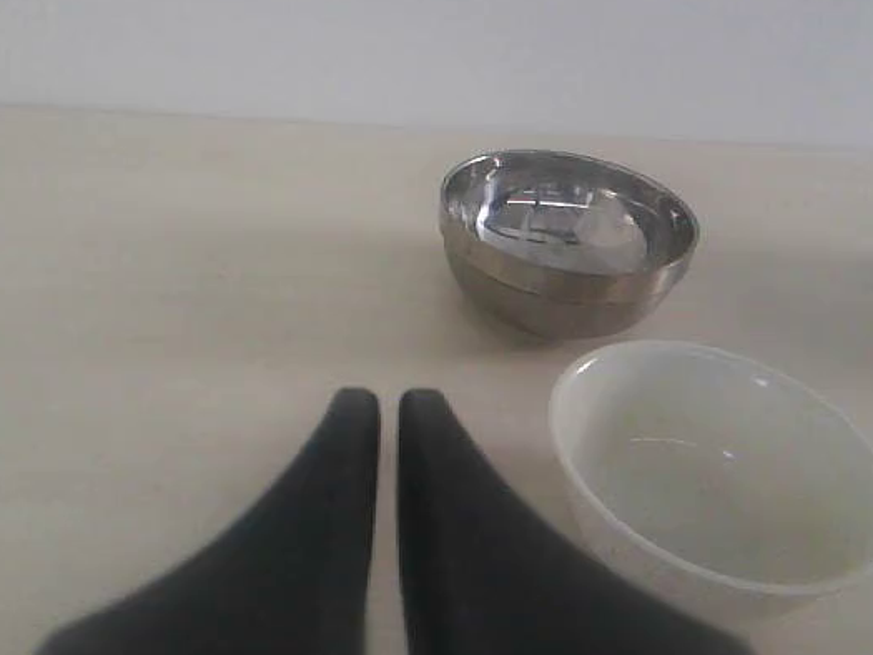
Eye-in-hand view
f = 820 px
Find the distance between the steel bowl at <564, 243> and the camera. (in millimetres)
474 mm
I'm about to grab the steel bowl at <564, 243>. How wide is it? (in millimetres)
132 mm
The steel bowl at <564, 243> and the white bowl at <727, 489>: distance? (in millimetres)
162 mm
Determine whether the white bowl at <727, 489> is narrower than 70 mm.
no
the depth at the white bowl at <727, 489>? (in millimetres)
368 mm
